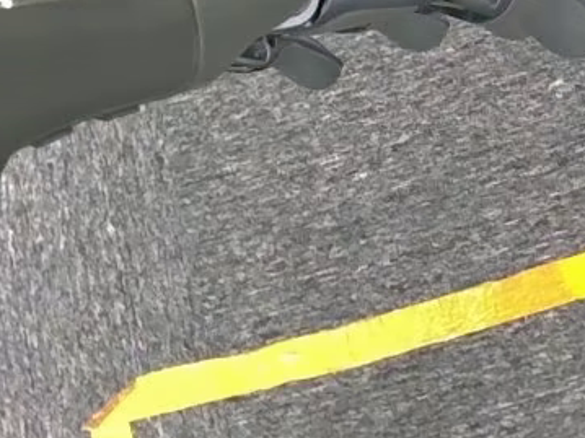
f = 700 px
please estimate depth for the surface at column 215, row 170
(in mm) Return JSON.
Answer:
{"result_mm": 523}
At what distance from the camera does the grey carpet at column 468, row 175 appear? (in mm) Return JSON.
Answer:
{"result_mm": 474}
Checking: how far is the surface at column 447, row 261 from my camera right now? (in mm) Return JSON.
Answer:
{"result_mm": 469}
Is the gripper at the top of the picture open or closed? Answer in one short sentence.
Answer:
It looks open, with its fingers extended and nothing visible in its grasp, though only part of it is in view.
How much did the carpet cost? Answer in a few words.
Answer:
Can't tell from the photo.
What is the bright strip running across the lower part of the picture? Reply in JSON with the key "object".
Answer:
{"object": "yellow tape"}
